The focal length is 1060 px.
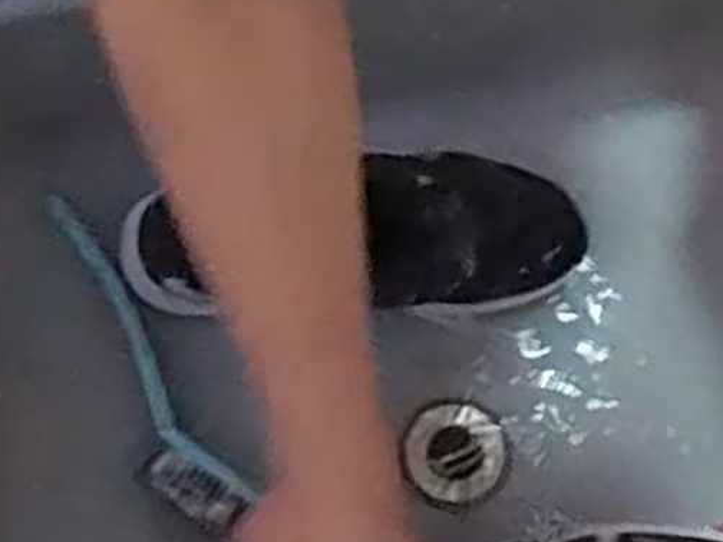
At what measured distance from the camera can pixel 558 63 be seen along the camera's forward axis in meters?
0.64

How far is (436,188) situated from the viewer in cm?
63.4

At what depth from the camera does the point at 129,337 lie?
0.59m

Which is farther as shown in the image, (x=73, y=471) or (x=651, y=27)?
(x=651, y=27)

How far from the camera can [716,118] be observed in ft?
2.09

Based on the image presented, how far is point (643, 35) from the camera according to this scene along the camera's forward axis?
0.64 m

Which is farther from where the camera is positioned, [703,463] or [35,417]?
[703,463]

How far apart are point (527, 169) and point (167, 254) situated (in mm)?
231

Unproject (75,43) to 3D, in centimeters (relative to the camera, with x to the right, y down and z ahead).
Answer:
(-15.3, -12.2, 56.9)

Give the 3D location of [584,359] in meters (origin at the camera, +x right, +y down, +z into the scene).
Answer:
(0.136, 0.054, 0.643)

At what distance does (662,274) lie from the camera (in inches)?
25.24

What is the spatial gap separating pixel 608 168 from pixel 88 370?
330mm

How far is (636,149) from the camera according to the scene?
2.122ft

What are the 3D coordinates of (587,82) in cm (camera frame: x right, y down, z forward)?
(13.8, -11.5, 64.5)

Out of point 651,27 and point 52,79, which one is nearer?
point 52,79

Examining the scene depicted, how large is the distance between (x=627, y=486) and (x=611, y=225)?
0.16m

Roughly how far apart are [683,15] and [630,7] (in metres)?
0.03

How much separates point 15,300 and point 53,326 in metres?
0.03

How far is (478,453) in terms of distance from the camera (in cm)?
63.3

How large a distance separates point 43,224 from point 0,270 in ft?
0.11

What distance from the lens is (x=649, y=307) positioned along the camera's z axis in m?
0.64
